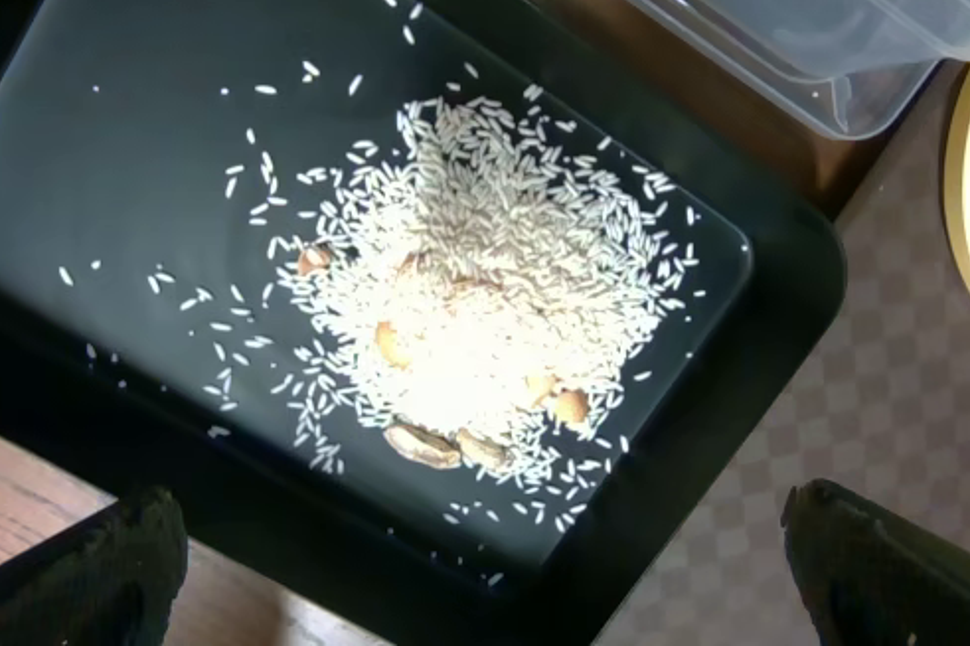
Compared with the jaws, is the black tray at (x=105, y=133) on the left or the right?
left

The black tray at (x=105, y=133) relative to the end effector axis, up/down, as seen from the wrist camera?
27 mm up

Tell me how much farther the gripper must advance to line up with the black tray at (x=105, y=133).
~138 mm

